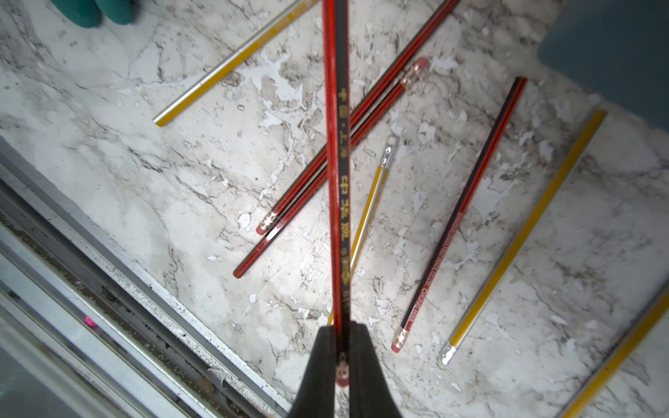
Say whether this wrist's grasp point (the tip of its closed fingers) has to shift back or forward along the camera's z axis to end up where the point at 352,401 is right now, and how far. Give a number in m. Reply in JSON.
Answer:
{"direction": "back", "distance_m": 0.031}

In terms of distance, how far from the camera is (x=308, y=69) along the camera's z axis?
0.157 metres

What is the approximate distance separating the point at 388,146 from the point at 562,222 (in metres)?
0.126

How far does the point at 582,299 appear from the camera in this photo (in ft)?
0.534

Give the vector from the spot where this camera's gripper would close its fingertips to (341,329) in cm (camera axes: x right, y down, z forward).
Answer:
(0.1, -0.8, -0.8)

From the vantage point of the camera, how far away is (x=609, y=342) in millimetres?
165

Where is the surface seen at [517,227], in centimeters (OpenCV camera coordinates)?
(12.4, 1.3, 16.0)

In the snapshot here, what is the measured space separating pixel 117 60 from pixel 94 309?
0.185m

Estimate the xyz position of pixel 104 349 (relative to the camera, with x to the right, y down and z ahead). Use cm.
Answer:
(-19.7, 11.2, 19.8)

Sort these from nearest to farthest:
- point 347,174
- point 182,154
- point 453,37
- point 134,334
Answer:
point 347,174, point 453,37, point 182,154, point 134,334

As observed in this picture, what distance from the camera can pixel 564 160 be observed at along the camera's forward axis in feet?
0.493

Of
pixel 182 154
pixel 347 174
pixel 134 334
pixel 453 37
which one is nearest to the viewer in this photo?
pixel 347 174

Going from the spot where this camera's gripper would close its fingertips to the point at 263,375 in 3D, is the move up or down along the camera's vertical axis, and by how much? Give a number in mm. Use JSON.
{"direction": "down", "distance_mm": 79}

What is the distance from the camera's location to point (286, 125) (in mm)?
163

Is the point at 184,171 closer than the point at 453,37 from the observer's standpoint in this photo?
No

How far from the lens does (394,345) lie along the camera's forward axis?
0.174 meters

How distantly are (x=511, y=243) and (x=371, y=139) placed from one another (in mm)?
117

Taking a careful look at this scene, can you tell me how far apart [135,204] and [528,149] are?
0.286m

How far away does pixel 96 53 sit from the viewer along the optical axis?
0.168 m

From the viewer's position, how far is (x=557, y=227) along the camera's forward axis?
0.157 meters

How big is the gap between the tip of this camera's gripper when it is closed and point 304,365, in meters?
0.120

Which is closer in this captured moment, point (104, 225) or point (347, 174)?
point (347, 174)

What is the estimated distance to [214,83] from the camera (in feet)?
0.530

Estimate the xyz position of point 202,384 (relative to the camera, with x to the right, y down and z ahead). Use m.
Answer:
(-0.122, 0.151, 0.213)

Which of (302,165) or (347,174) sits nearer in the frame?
(347,174)

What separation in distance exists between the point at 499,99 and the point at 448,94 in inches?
1.25

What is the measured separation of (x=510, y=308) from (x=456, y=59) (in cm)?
16.4
